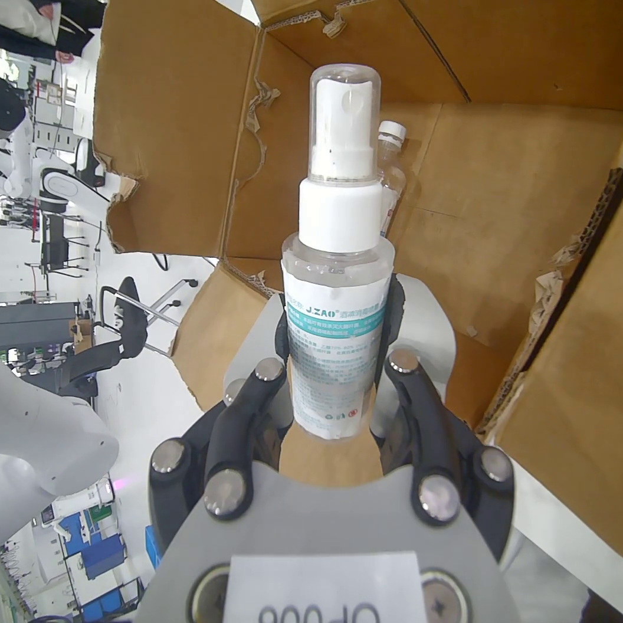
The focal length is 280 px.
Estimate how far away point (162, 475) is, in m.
0.07
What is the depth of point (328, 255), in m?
0.09
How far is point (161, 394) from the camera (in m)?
2.72
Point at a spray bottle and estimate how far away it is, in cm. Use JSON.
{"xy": [337, 265], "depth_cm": 8.4}
